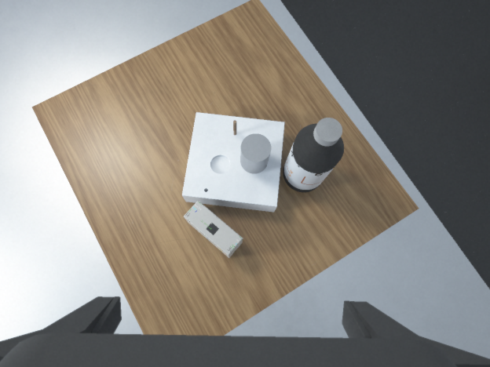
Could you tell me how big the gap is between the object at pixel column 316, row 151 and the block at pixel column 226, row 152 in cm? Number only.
0.8
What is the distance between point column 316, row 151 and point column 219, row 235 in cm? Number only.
16.8
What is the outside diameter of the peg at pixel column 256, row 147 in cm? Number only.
4.1
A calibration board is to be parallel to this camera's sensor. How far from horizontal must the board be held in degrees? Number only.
17
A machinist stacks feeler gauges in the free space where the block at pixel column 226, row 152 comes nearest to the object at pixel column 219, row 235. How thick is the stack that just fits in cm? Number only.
0.7
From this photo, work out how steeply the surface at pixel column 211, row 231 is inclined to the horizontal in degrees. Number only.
0
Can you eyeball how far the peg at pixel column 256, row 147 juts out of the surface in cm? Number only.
5.0
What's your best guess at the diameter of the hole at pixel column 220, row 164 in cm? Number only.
2.9
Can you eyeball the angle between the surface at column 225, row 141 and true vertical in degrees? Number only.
90
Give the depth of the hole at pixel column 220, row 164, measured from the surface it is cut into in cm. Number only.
0.5
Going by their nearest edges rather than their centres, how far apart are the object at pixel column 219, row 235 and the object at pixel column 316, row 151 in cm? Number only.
11.4
